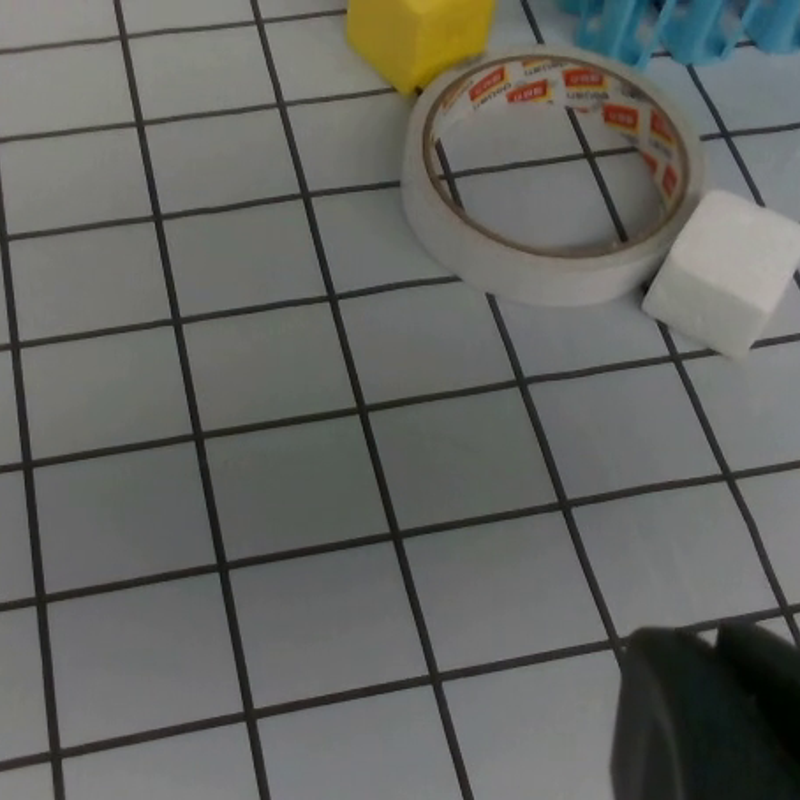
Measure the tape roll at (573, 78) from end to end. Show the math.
True span ~ 9.3 cm
Edge pixels: (407, 128), (684, 221)
Span in pixels = sqrt((684 - 407)**2 + (221 - 128)**2) = 292 px
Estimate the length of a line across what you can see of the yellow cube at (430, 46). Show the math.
True span ~ 4.7 cm
Edge pixels: (353, 46), (483, 46)
Span in pixels = 483 - 353 = 130 px
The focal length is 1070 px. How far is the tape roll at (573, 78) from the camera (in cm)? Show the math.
Distance from the camera = focal length * true span / span in pixels = 1070 * 9.3 / 292 = 34.1 cm
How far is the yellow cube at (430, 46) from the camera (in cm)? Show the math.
Distance from the camera = focal length * true span / span in pixels = 1070 * 4.7 / 130 = 38.7 cm
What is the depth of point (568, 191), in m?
0.366
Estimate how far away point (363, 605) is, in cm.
29.3
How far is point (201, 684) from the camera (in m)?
0.281
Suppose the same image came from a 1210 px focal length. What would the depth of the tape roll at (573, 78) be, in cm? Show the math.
Distance from the camera = focal length * true span / span in pixels = 1210 * 9.3 / 292 = 38.5 cm
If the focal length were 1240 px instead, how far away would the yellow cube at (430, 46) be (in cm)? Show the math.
Distance from the camera = focal length * true span / span in pixels = 1240 * 4.7 / 130 = 44.8 cm
